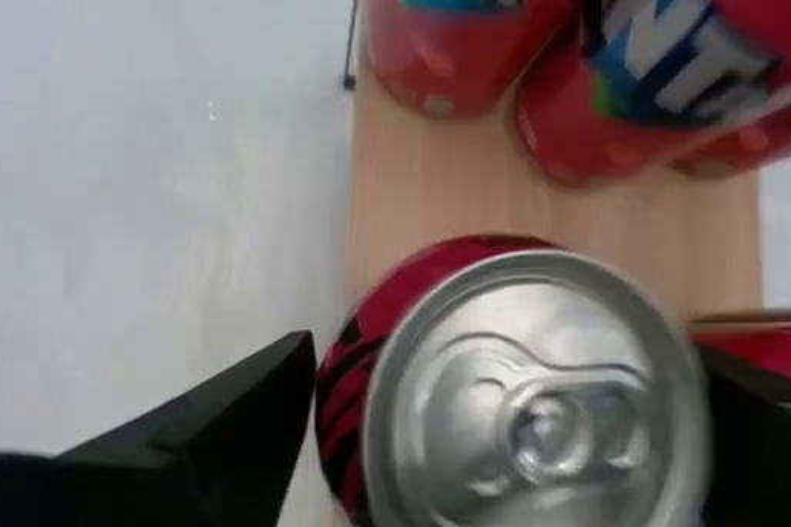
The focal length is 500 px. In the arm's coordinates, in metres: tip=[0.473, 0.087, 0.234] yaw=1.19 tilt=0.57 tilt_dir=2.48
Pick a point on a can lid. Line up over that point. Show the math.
Can lid: pixel (531, 406)
Spot straight below the gripper: (480, 361)
Offset right in the image ≈ -0.002 m
Offset up in the image ≈ -0.007 m
Image right, in the arm's axes = (cos(yaw), sin(yaw)) = (cos(1.19), sin(1.19)) = (0.372, 0.928)
Image up, in the arm's axes = (-sin(yaw), cos(yaw)) = (-0.928, 0.372)
Move = offset right × image right + offset up × image up = -0.002 × (0.372, 0.928) + (-0.007) × (-0.928, 0.372) = (0.006, -0.004) m
Target = tip + move = (0.473, 0.087) + (0.006, -0.004) = (0.479, 0.083) m
Distance to move = √(0.006² + (-0.004)²) = 0.007 m
Lined up before the move (within 0.02 m)? 0.007 < 0.02, so yes
